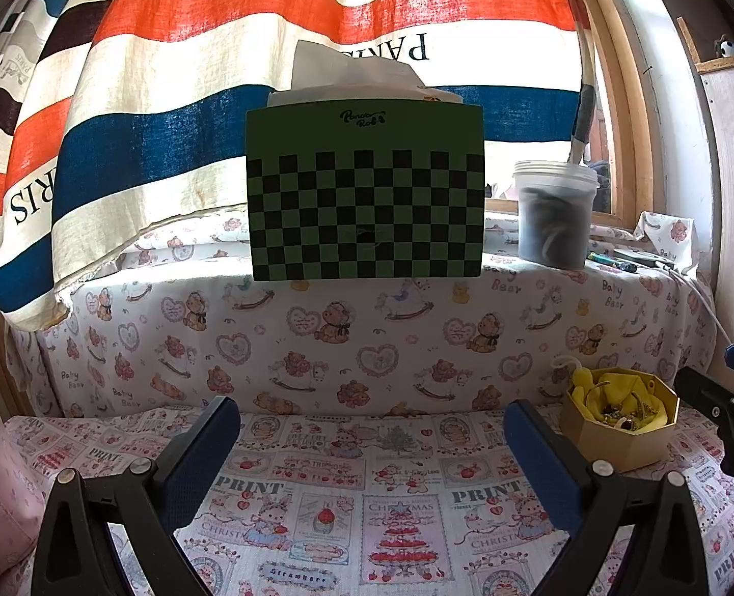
A string stretched from the spot at pixel x=394, y=461 to the spot at pixel x=460, y=441 would measure 0.062 metres.
A string stretched from the spot at pixel x=250, y=541 to the spot at pixel x=606, y=203 would measure 0.632 metres.
A string stretched from the spot at pixel x=200, y=532 to the spot at pixel x=395, y=455 would measure 0.163 metres.
